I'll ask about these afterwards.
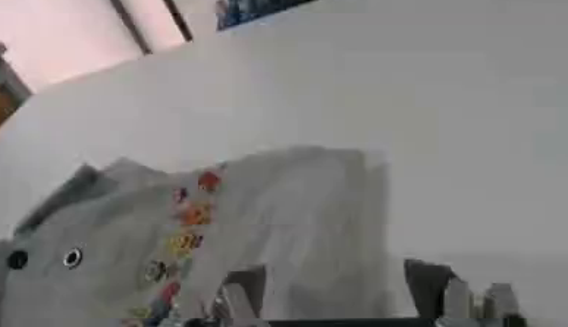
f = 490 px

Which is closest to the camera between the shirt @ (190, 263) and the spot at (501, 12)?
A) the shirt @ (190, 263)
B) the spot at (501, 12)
A) the shirt @ (190, 263)
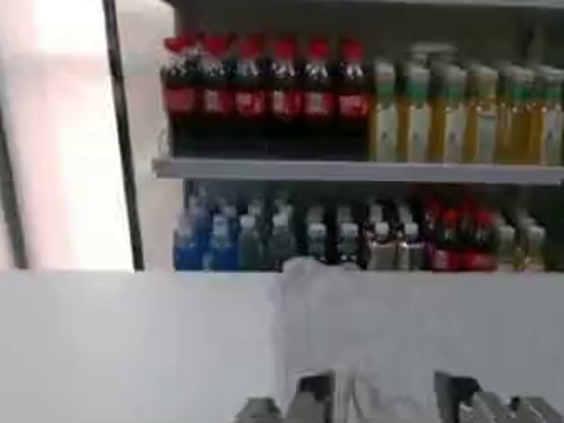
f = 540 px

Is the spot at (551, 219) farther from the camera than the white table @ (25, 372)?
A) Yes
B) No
A) Yes
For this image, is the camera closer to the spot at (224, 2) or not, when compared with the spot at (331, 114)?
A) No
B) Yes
A) No
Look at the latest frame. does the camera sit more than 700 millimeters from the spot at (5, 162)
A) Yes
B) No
A) Yes
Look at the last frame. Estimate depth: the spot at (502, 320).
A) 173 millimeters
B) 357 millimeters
B) 357 millimeters
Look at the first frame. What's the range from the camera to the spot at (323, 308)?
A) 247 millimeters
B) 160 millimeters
A) 247 millimeters
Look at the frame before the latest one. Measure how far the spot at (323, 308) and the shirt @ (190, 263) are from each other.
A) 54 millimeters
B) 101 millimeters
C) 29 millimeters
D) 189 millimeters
B) 101 millimeters
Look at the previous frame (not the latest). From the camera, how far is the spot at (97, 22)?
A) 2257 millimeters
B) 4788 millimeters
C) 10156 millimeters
A) 2257 millimeters
